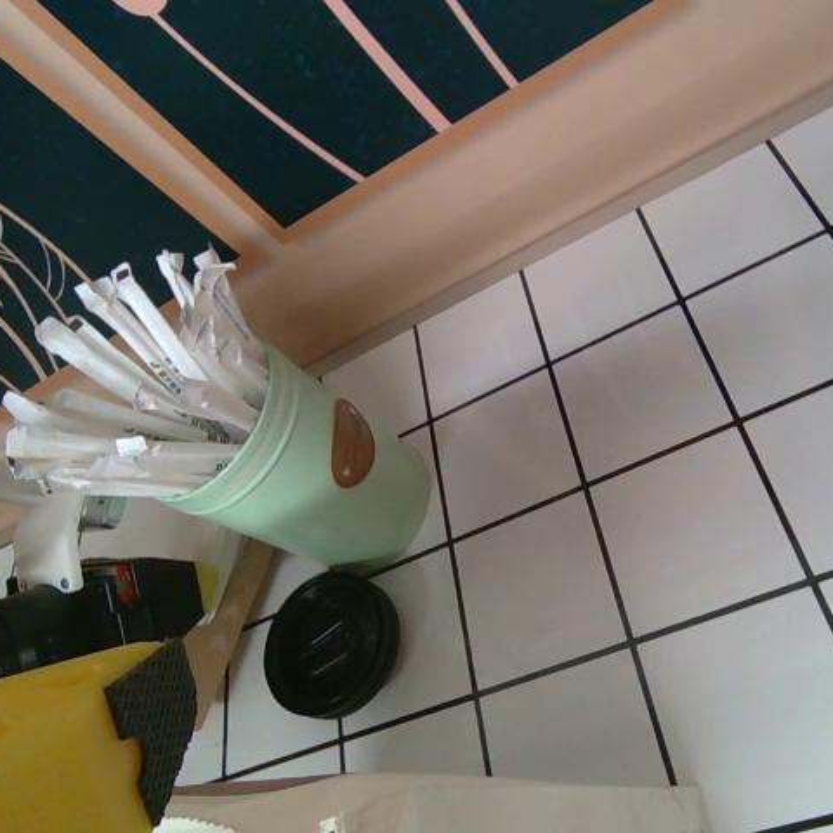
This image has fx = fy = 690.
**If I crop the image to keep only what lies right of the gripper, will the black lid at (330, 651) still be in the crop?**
no

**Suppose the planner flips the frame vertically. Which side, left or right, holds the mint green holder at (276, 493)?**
left

